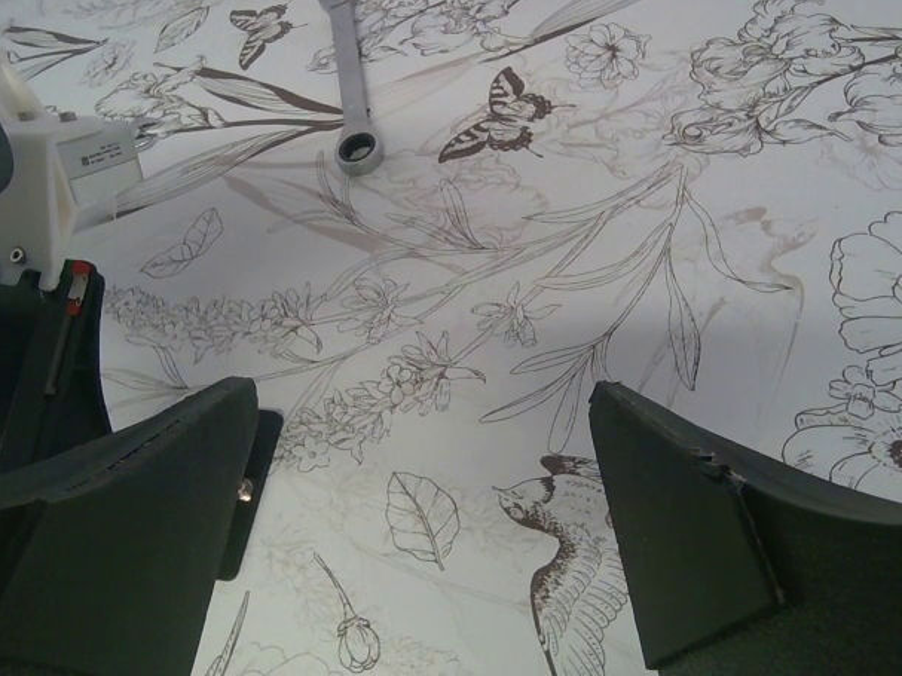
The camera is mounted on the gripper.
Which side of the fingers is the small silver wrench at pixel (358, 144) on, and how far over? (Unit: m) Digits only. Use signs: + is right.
-0.044
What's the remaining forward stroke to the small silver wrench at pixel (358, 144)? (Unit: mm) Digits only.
267
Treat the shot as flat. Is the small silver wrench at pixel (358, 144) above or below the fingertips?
above
